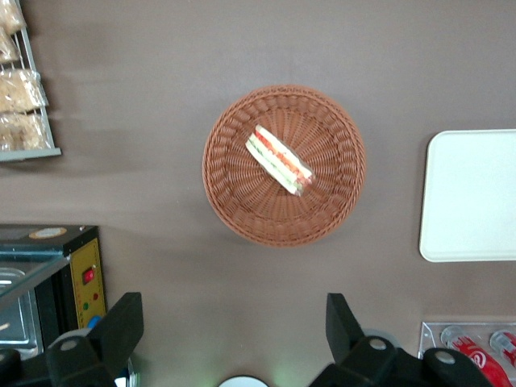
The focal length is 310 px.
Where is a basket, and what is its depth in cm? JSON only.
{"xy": [234, 206], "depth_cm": 61.3}
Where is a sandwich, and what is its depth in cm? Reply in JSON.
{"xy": [278, 158], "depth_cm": 52.5}
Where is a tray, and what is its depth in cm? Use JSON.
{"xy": [468, 234], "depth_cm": 63.8}
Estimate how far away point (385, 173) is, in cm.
61.7
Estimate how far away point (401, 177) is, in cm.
61.8
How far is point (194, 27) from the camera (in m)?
0.568
